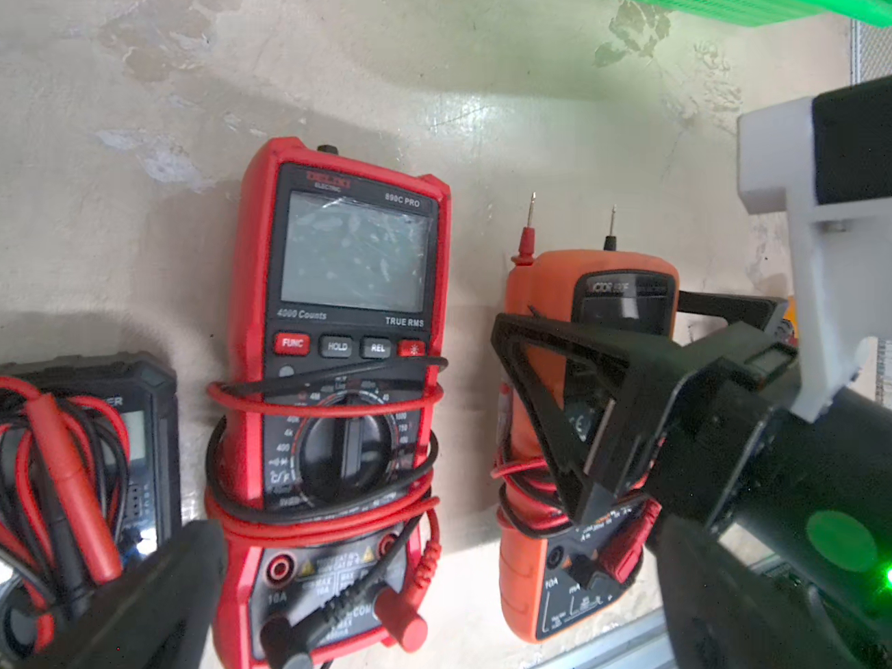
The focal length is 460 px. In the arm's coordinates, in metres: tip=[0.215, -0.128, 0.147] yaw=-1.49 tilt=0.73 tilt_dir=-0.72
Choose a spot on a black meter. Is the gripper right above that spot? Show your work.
Black meter: pixel (135, 388)
Going straight down, the gripper lands at: (321, 438)
Offset right in the image: about -0.055 m
Offset up in the image: about 0.018 m
Image right, in the arm's axes = (cos(yaw), sin(yaw)) = (cos(-1.49), sin(-1.49)) = (0.081, -0.997)
Image up, in the arm's axes = (-sin(yaw), cos(yaw)) = (0.997, 0.081)
Move = offset right * image right + offset up * image up = -0.055 * (0.081, -0.997) + 0.018 * (0.997, 0.081) = (0.013, 0.056) m
Target = tip + move = (0.215, -0.128) + (0.013, 0.056) = (0.228, -0.072) m
Distance to move = sqrt(0.013^2 + 0.056^2) = 0.057 m
Lined up (within 0.02 m)? 0.057 >= 0.02, so no
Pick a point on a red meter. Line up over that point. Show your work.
Red meter: pixel (339, 381)
Going straight down, the gripper lands at: (321, 438)
Offset right in the image: about 0.006 m
Offset up in the image: about 0.019 m
Image right, in the arm's axes = (cos(yaw), sin(yaw)) = (cos(-1.49), sin(-1.49)) = (0.081, -0.997)
Image up, in the arm's axes = (-sin(yaw), cos(yaw)) = (0.997, 0.081)
Move = offset right * image right + offset up * image up = 0.006 * (0.081, -0.997) + 0.019 * (0.997, 0.081) = (0.019, -0.004) m
Target = tip + move = (0.215, -0.128) + (0.019, -0.004) = (0.234, -0.132) m
Distance to move = sqrt(0.019^2 + (-0.004)^2) = 0.019 m
Lined up before the move (within 0.02 m)? 0.019 < 0.02, so yes
